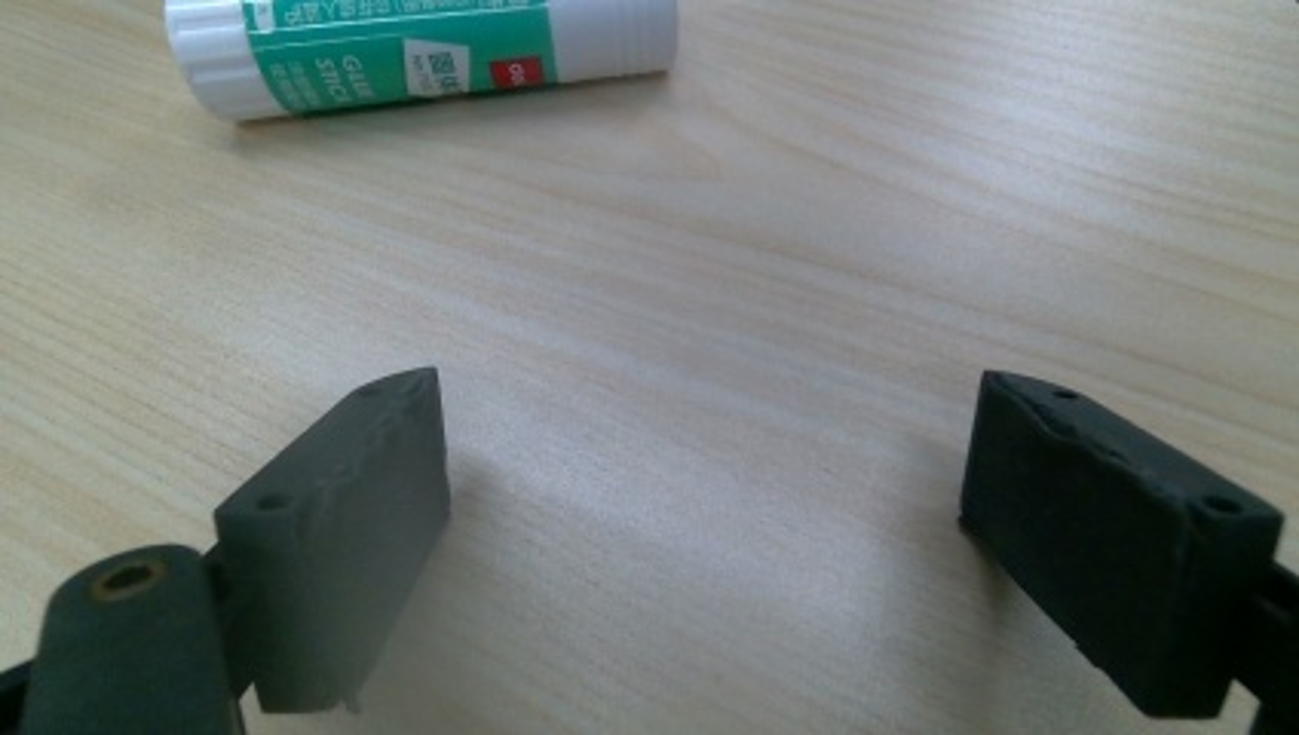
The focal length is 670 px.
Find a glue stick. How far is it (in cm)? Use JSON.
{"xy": [421, 53], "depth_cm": 13.0}
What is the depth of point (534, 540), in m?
0.101
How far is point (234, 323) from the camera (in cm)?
11.9
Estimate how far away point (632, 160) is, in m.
0.138
